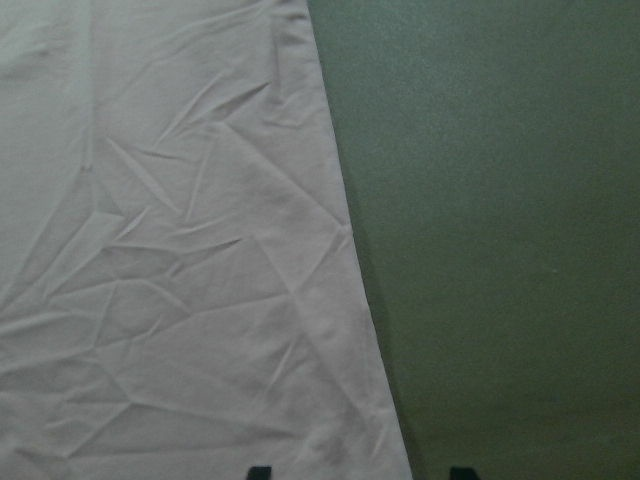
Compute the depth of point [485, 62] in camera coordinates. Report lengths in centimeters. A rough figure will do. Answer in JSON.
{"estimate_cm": 20}
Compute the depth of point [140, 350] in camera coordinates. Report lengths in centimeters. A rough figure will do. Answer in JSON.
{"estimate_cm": 19}
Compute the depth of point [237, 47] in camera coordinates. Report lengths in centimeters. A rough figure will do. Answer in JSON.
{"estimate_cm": 22}
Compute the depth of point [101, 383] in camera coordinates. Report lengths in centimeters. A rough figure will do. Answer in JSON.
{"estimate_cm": 19}
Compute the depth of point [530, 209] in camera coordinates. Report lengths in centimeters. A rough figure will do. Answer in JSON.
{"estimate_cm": 19}
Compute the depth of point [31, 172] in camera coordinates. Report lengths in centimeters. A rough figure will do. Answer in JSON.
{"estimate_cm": 22}
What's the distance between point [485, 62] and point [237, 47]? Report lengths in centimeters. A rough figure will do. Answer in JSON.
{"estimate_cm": 12}
